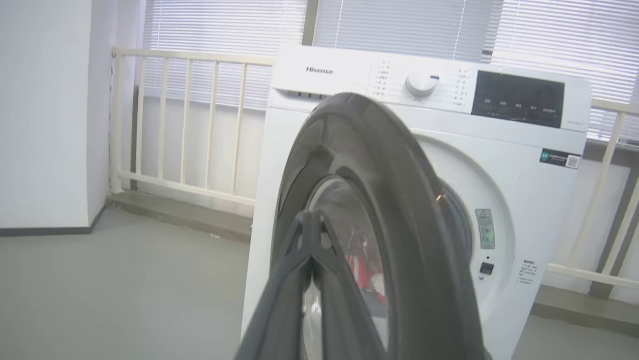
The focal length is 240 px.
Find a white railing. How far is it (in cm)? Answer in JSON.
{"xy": [247, 60], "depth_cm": 109.8}
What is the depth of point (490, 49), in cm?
100.7
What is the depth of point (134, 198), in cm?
130.0
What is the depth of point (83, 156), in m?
0.943
